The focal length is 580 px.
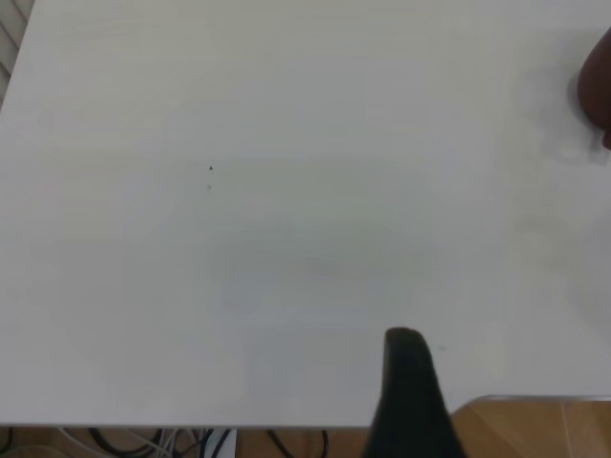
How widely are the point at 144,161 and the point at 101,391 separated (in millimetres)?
217

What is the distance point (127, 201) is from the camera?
0.544 m

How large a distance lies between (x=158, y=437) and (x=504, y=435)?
2.770 feet

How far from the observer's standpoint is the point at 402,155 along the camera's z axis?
552 millimetres

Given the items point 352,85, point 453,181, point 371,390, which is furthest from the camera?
point 352,85

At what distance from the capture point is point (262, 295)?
49.8 cm

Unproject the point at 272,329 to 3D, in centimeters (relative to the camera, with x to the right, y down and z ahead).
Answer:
(-3.3, 7.8, 48.4)

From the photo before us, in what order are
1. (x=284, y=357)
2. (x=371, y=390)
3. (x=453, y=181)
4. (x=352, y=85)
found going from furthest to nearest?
(x=352, y=85) > (x=453, y=181) > (x=284, y=357) > (x=371, y=390)

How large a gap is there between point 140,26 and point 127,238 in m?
0.255

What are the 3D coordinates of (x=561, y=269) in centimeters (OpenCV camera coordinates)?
(20.9, 2.8, 49.4)

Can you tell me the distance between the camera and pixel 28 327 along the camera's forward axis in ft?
1.628

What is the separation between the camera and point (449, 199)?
52.8 cm

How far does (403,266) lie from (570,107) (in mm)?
234

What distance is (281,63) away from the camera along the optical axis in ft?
1.991

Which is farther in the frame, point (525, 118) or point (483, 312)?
point (525, 118)

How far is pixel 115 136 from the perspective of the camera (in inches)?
22.70

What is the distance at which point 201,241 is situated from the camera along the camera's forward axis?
0.522 metres

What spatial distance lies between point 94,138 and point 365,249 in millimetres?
289

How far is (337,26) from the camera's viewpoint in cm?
62.5

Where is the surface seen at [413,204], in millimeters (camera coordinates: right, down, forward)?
(92, -28, 528)

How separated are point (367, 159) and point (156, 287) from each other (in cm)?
22.5

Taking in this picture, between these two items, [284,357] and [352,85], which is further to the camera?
[352,85]

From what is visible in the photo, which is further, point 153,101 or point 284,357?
point 153,101
